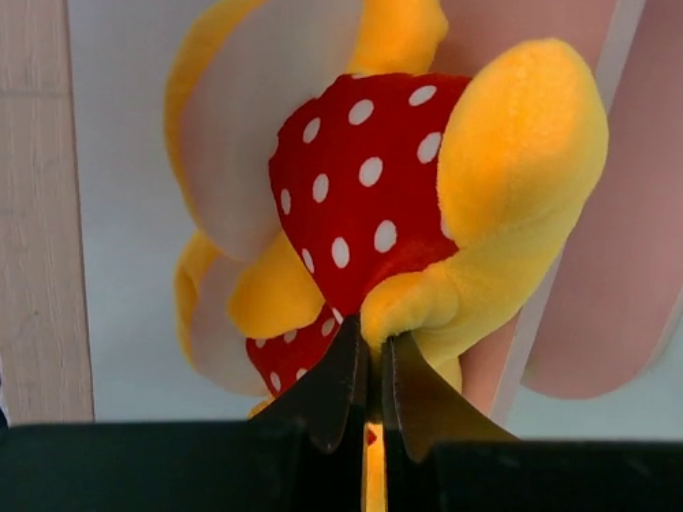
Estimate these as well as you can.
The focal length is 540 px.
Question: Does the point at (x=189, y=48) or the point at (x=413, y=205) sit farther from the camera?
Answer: Farther: the point at (x=189, y=48)

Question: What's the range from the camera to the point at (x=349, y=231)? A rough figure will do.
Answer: Depth: 15 cm.

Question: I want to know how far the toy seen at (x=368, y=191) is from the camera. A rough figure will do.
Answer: Looks like 14 cm.

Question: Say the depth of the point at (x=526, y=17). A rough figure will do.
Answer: I'd estimate 19 cm.

